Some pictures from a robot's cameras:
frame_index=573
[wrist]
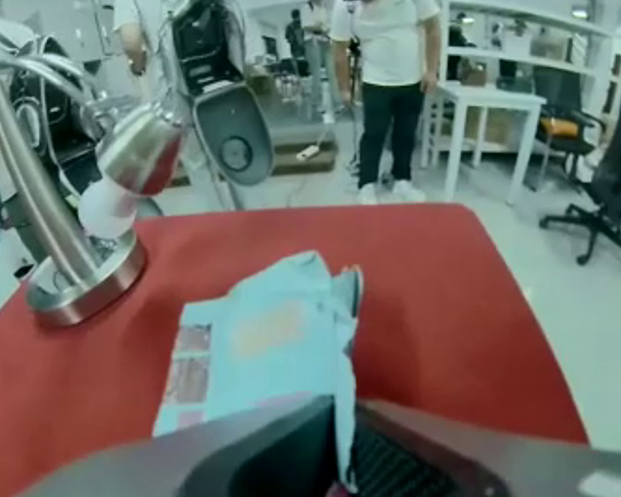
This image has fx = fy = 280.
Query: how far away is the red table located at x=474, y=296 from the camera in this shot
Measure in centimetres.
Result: 20.1 centimeters
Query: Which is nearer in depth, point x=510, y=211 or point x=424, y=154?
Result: point x=510, y=211
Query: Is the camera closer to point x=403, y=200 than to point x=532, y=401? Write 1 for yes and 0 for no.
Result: 0
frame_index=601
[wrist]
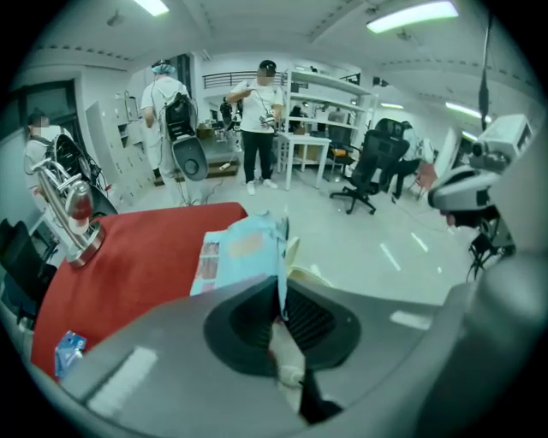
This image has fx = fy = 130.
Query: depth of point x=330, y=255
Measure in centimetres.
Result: 108.3 centimeters
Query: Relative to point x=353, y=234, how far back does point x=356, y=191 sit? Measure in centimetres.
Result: 32.9 centimeters
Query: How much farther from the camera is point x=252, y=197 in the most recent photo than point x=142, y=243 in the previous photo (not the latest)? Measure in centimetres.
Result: 143.1 centimeters
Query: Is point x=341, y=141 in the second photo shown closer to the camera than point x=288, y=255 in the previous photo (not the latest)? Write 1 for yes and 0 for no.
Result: 0
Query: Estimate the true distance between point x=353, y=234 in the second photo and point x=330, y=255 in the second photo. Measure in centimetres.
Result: 41.8 centimeters
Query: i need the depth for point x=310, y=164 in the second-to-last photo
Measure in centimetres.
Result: 245.6 centimeters
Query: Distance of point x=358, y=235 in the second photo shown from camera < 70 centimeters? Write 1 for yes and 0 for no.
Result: 0
